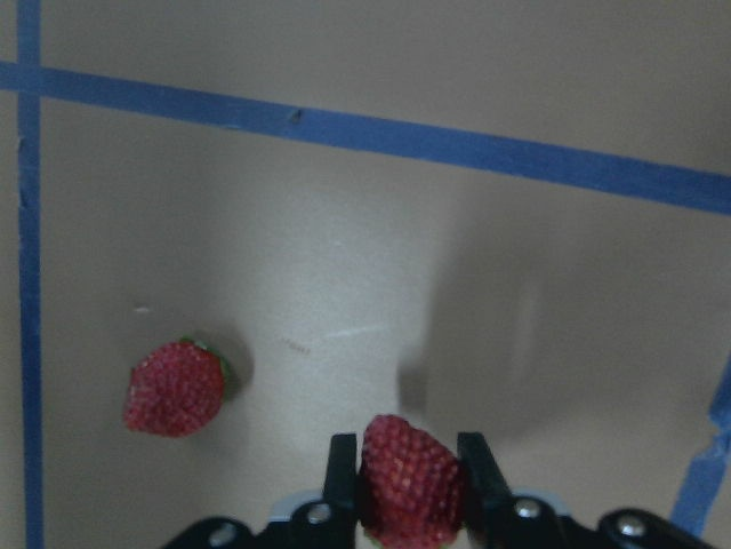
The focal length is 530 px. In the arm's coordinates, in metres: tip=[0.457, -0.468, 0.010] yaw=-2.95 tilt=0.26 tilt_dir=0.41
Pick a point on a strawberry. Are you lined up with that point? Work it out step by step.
Strawberry: pixel (411, 474)
Where the gripper would land: (407, 467)
Offset right in the picture ≈ 0.007 m
Offset up in the picture ≈ 0.014 m
Picture right, in the arm's axes = (cos(yaw), sin(yaw)) = (cos(-2.95), sin(-2.95)) = (-0.982, -0.190)
Picture up, in the arm's axes = (-sin(yaw), cos(yaw)) = (0.190, -0.982)
Move = offset right × picture right + offset up × picture up = 0.007 × (-0.982, -0.190) + 0.014 × (0.190, -0.982) = (-0.004, -0.015) m
New position = tip + move = (0.457, -0.468) + (-0.004, -0.015) = (0.453, -0.483) m
Length of the move = √((-0.004)² + (-0.015)²) = 0.016 m
Lined up (within 0.02 m)? 0.016 < 0.02, so yes
